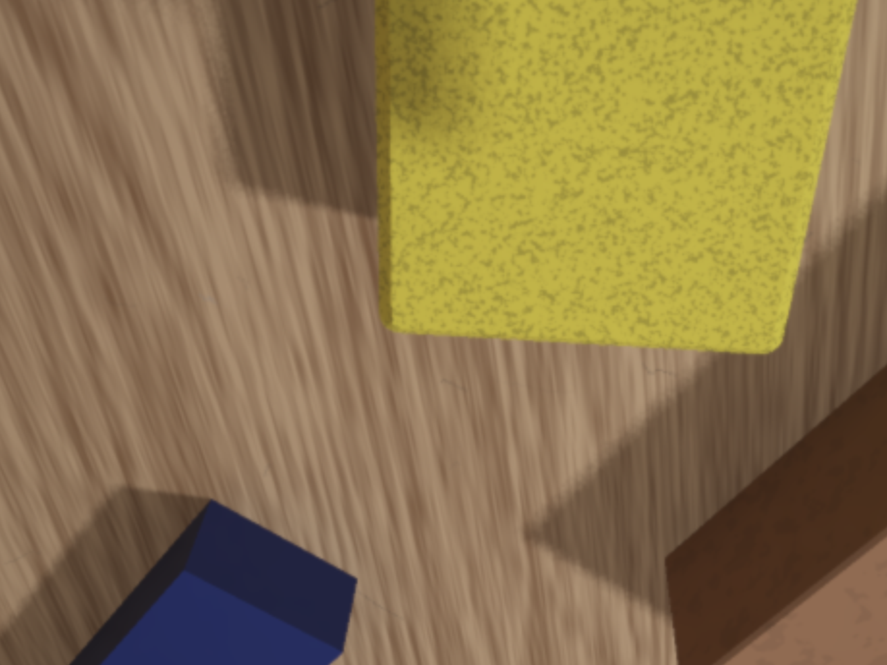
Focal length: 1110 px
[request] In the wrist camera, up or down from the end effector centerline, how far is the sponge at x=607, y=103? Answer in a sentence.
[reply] In the end effector frame, the vertical misalignment between the approach axis and the sponge at x=607, y=103 is 0.6in up.
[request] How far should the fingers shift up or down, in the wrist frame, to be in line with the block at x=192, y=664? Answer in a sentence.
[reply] In the gripper frame, the vertical correction needed to align with the block at x=192, y=664 is 4.0in down.
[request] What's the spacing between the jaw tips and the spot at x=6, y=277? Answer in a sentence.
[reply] The Euclidean distance from the gripper fingertips to the spot at x=6, y=277 is 5.7in.
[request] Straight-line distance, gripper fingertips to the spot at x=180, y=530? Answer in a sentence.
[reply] The Euclidean distance from the gripper fingertips to the spot at x=180, y=530 is 6.2in.
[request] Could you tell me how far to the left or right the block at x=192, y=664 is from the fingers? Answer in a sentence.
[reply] For the fingers to line up with the block at x=192, y=664, the hand should shift 2.8in to the left.
